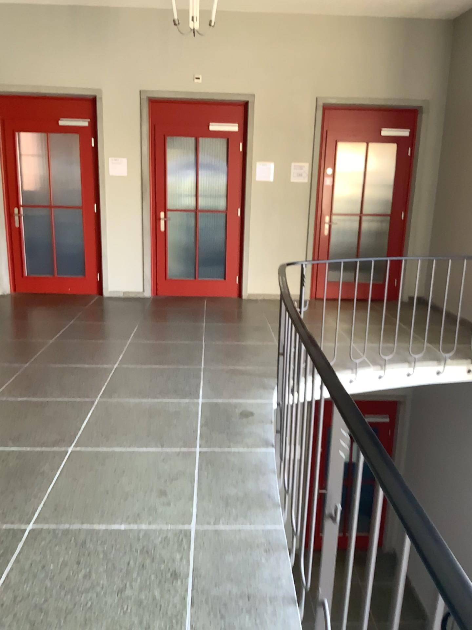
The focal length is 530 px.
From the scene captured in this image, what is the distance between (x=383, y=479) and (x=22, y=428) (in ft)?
8.49

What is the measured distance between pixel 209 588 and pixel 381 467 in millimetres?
1151

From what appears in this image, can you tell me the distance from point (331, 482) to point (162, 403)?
220cm

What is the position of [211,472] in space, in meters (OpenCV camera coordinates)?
(-0.13, 0.81, 2.69)

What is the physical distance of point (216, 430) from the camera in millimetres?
3156

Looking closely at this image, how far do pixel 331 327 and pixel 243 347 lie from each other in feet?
2.67

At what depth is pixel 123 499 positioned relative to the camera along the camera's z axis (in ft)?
8.01

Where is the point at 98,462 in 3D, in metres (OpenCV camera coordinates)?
(-0.72, 0.78, 2.75)

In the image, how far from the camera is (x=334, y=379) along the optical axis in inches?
61.3

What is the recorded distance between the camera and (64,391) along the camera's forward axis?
365 cm

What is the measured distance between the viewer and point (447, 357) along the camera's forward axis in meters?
4.68

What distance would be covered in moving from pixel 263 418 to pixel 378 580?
2283 mm

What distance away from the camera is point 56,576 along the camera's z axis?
6.43 feet

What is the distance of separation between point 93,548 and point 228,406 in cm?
154

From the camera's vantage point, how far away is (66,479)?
2.58 metres

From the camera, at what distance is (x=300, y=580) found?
1.88m

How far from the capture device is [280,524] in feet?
7.53

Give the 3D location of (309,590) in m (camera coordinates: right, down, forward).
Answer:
(0.23, 0.87, 1.66)
